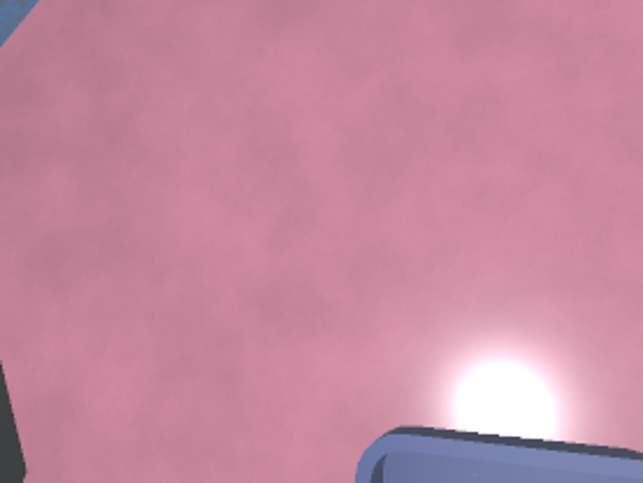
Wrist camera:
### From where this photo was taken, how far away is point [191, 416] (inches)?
16.0 in

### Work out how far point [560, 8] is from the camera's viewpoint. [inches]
15.4 in

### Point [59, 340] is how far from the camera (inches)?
17.0 in

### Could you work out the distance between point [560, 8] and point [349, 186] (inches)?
6.1 in

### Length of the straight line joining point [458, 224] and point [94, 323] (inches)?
8.8 in

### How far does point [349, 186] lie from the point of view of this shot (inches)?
15.9 in

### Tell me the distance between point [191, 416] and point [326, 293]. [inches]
4.0 in

